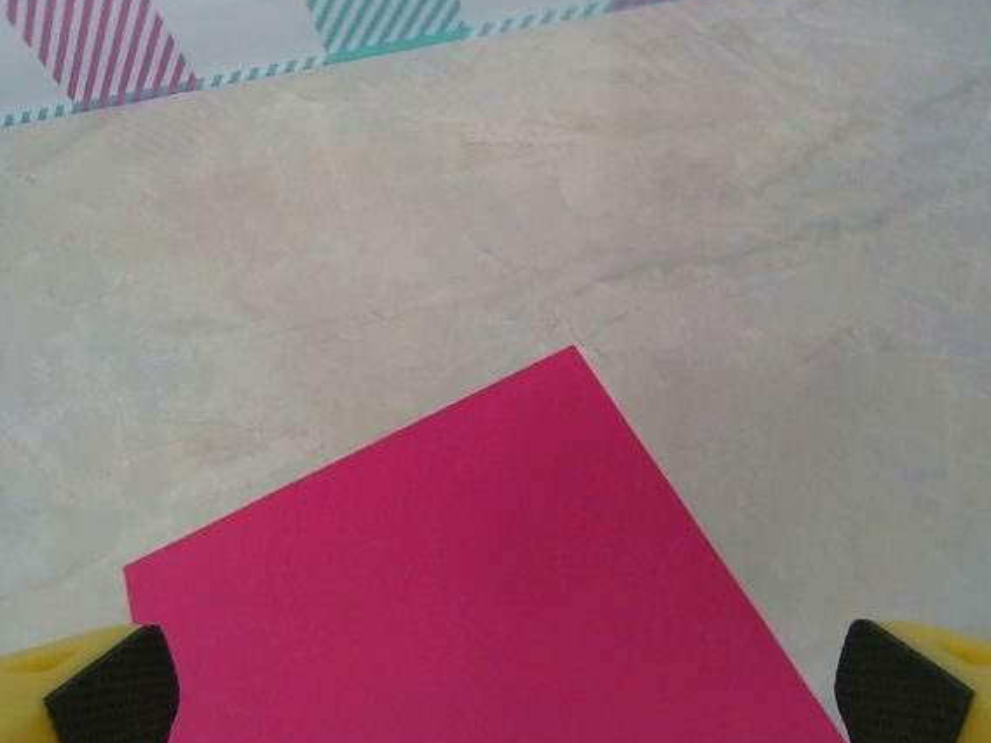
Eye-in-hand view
> gripper pushed 0.04 m where it points... still short of the sheet located at (x=485, y=623)? Write 1 for yes and 0 for no.
1
> How far does the sheet located at (x=485, y=623) sit to either side of the jaws? Use meters.
0.005 m left.
